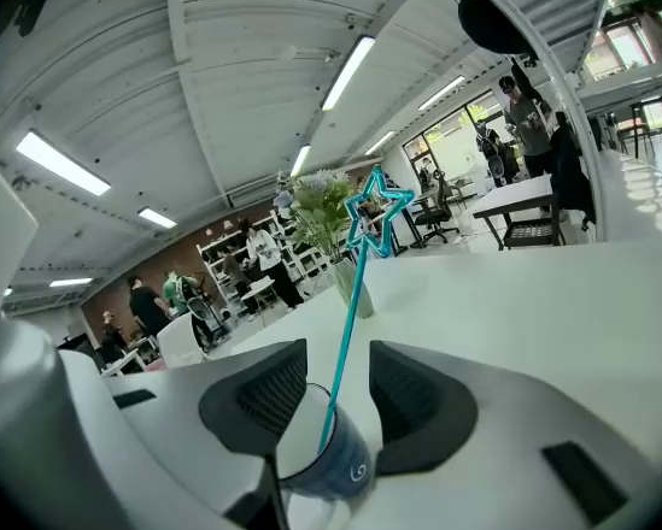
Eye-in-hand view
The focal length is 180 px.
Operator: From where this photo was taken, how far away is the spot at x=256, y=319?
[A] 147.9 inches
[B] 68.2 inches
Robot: A
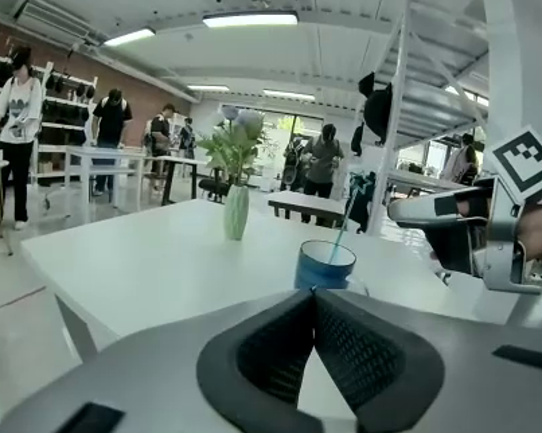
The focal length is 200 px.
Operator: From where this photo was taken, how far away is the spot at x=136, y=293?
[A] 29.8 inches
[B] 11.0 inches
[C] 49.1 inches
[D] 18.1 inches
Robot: B
